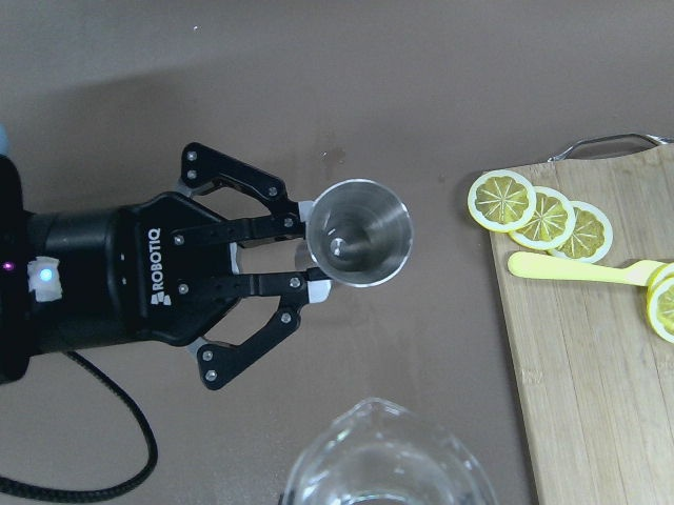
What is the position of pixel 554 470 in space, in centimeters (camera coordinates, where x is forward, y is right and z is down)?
(39.2, 17.5, 17.8)

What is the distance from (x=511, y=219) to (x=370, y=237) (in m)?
0.217

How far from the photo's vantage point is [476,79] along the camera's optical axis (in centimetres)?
48.7

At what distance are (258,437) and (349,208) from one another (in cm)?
28.4

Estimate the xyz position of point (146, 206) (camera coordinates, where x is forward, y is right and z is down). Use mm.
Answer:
(264, -104, -24)

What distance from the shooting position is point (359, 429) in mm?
431

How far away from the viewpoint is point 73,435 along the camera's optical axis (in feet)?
1.524

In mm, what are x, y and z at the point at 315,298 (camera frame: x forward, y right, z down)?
(258, -12, 25)

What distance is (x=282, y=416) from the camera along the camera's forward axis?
0.444m

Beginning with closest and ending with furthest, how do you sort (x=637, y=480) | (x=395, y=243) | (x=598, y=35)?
1. (x=395, y=243)
2. (x=637, y=480)
3. (x=598, y=35)

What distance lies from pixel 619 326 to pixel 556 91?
0.757ft

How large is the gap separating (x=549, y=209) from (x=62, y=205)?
19.16 inches

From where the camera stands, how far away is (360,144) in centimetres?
48.9

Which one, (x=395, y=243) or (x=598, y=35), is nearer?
(x=395, y=243)

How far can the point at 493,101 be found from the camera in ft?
1.576

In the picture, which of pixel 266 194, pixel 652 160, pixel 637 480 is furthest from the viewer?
pixel 652 160

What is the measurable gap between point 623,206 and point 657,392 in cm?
15.8

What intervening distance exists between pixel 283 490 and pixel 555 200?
1.151 ft

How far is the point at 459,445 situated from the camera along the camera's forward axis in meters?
0.419

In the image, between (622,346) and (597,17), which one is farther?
(597,17)

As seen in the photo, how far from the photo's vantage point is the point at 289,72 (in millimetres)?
517

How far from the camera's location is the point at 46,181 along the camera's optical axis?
52.5 cm

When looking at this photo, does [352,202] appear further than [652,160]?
No
